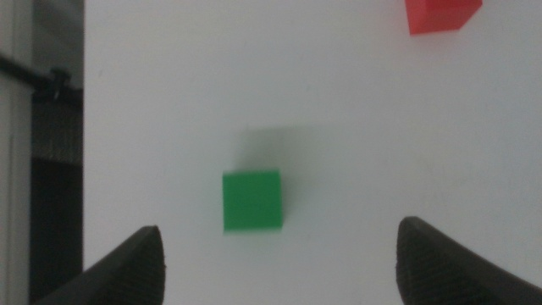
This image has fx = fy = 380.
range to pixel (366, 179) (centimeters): 36.9
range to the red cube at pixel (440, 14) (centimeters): 34.8
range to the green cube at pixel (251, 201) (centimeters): 32.2
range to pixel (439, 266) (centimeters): 9.2
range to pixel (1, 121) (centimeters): 40.5
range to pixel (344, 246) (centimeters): 36.2
